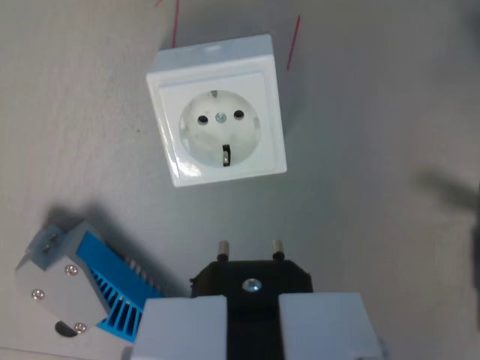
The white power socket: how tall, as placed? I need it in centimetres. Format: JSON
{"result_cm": 5.2}

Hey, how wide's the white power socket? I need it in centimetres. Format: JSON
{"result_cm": 5.9}

